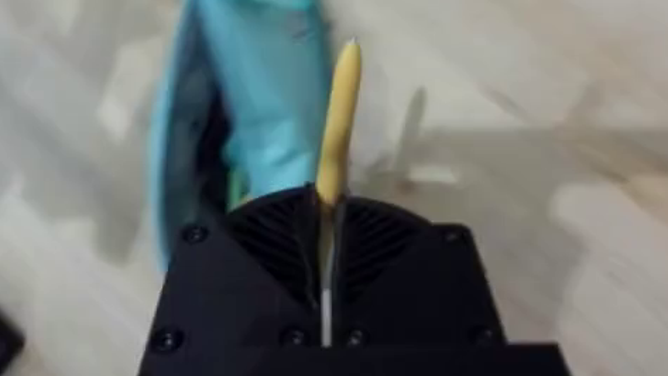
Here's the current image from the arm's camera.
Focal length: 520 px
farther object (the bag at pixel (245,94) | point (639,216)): Point (639,216).
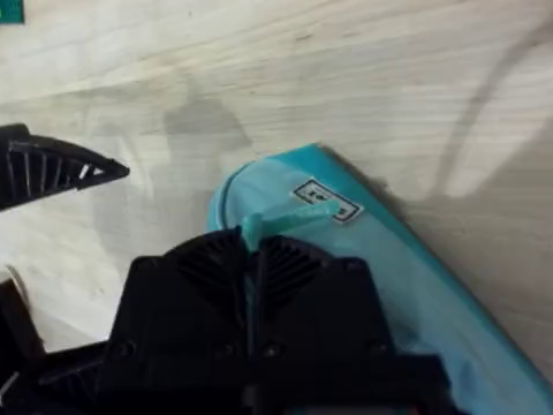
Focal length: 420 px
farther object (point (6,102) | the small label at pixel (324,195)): Point (6,102).
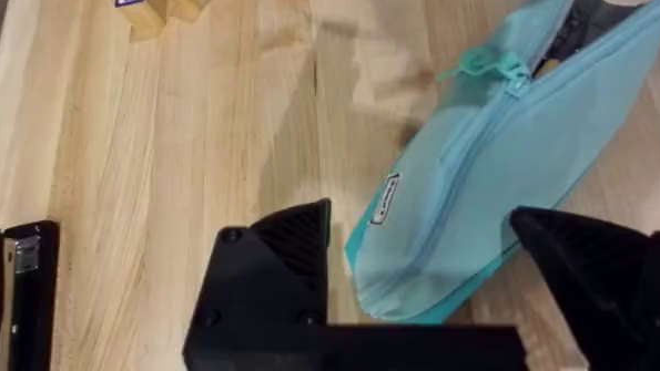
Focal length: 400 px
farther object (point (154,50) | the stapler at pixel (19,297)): Point (154,50).
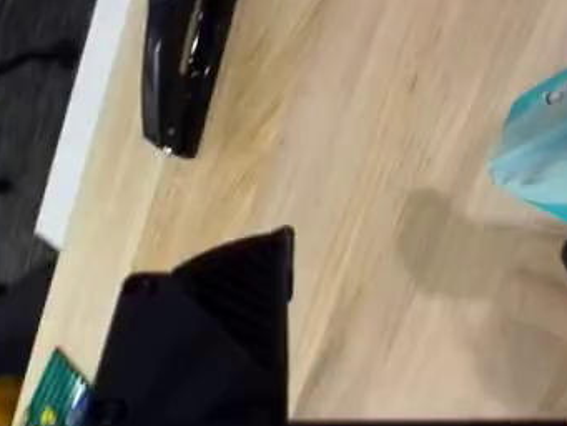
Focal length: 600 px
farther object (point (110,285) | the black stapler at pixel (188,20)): Point (110,285).
